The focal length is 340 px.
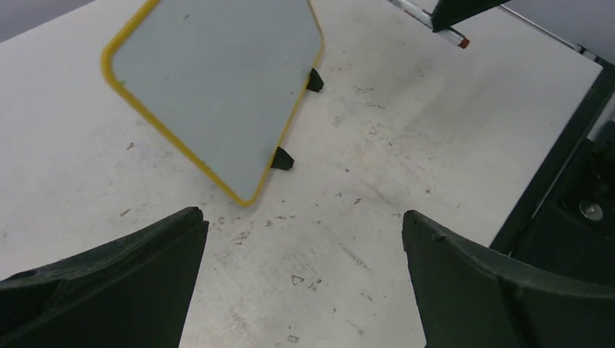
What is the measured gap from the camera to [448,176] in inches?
17.52

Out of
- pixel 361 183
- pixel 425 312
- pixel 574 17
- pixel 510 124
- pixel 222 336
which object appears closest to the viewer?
pixel 425 312

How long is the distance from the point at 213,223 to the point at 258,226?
0.052 metres

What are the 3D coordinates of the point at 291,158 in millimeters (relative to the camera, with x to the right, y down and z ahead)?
(-19, -19, 418)

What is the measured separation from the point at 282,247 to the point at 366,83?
0.283 m

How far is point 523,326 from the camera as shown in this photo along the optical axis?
6.0cm

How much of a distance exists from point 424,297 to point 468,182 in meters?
0.372

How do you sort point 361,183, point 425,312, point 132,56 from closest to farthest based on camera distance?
point 425,312
point 132,56
point 361,183

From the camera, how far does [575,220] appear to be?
0.423 m

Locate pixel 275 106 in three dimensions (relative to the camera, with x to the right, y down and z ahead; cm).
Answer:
(-3.9, -8.3, 41.4)

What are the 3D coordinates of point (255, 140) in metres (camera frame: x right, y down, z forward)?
(-0.059, -0.038, 0.383)

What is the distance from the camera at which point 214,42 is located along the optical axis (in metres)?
0.318

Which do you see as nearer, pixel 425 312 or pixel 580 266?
pixel 425 312

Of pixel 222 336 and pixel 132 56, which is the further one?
pixel 222 336

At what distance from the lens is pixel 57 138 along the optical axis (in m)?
0.428

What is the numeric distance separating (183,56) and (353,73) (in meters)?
0.298

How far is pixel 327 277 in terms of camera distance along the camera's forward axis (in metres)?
0.373

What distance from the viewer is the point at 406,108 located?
495 mm

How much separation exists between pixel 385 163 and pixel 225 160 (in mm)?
216

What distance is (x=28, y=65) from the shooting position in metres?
0.479

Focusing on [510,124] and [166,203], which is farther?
[510,124]

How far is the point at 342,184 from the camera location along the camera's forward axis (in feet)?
1.407

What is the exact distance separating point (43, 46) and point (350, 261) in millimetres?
538
